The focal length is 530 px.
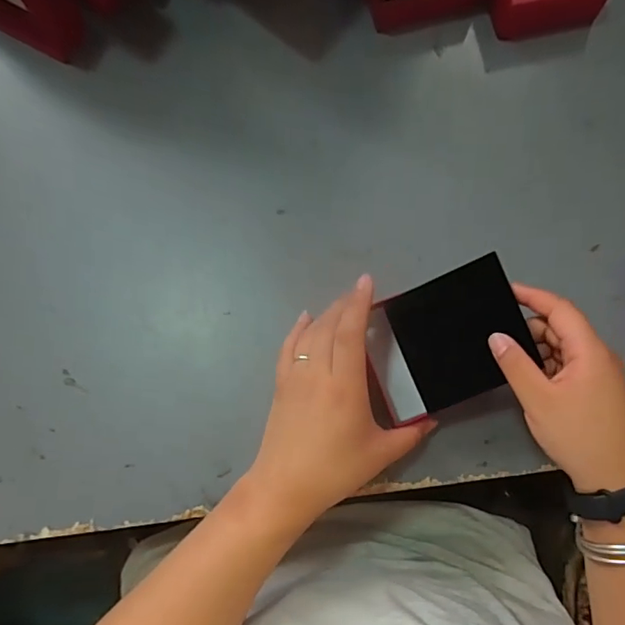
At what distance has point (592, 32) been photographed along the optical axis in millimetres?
448

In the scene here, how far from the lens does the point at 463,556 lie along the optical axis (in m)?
0.444

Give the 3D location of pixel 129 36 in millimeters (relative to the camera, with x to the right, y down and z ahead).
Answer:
(-128, -196, 452)

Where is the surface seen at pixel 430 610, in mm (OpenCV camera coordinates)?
(83, 210, 339)

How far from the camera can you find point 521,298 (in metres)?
0.332

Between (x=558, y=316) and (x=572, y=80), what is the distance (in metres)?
0.246

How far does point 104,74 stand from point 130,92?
0.023 meters

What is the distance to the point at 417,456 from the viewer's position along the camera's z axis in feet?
1.243

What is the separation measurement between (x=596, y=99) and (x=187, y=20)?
1.078ft

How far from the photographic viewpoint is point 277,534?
310 millimetres

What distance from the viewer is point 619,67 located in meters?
0.444

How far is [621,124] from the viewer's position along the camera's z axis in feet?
1.438

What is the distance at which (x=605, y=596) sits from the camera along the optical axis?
0.289 meters

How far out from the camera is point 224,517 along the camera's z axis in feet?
1.060

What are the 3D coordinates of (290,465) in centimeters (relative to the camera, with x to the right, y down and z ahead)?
(-1.2, 9.6, 32.1)
